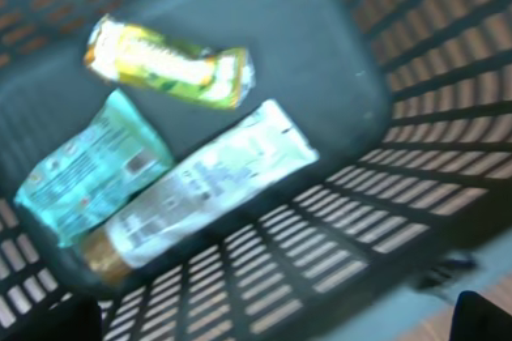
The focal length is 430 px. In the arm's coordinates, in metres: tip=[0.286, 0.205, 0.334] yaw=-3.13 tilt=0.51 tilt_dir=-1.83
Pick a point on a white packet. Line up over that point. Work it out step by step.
White packet: pixel (208, 184)
Where the gripper would land: (218, 215)
Offset right in the image ≈ -0.009 m
Offset up in the image ≈ 0.027 m
Image right, in the arm's axes = (cos(yaw), sin(yaw)) = (cos(-3.13), sin(-3.13)) = (-1.000, -0.012)
Image up, in the arm's axes = (-sin(yaw), cos(yaw)) = (0.012, -1.000)
Move = offset right · image right + offset up · image up = -0.009 · (-1.000, -0.012) + 0.027 · (0.012, -1.000) = (0.009, -0.027) m
New position = tip + move = (0.286, 0.205) + (0.009, -0.027) = (0.295, 0.178) m
Length of the move = √(0.009² + (-0.027)²) = 0.028 m
Lined up before the move (within 0.02 m)? 0.028 ≥ 0.02, so no
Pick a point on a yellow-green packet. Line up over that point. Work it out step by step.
Yellow-green packet: pixel (169, 60)
Where the gripper would land: (218, 215)
Offset right in the image ≈ -0.043 m
Offset up in the image ≈ 0.130 m
Image right, in the arm's axes = (cos(yaw), sin(yaw)) = (cos(-3.13), sin(-3.13)) = (-1.000, -0.012)
Image up, in the arm's axes = (-sin(yaw), cos(yaw)) = (0.012, -1.000)
Move = offset right · image right + offset up · image up = -0.043 · (-1.000, -0.012) + 0.130 · (0.012, -1.000) = (0.045, -0.129) m
New position = tip + move = (0.286, 0.205) + (0.045, -0.129) = (0.331, 0.076) m
Length of the move = √(0.045² + (-0.129)²) = 0.137 m
Lined up before the move (within 0.02 m)? 0.137 ≥ 0.02, so no
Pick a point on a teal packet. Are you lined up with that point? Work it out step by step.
Teal packet: pixel (94, 165)
Where the gripper would land: (218, 215)
Offset right in the image ≈ -0.108 m
Offset up in the image ≈ 0.043 m
Image right, in the arm's axes = (cos(yaw), sin(yaw)) = (cos(-3.13), sin(-3.13)) = (-1.000, -0.012)
Image up, in the arm's axes = (-sin(yaw), cos(yaw)) = (0.012, -1.000)
Move = offset right · image right + offset up · image up = -0.108 · (-1.000, -0.012) + 0.043 · (0.012, -1.000) = (0.109, -0.042) m
New position = tip + move = (0.286, 0.205) + (0.109, -0.042) = (0.395, 0.163) m
Length of the move = √(0.109² + (-0.042)²) = 0.117 m
Lined up (within 0.02 m)? 0.117 ≥ 0.02, so no
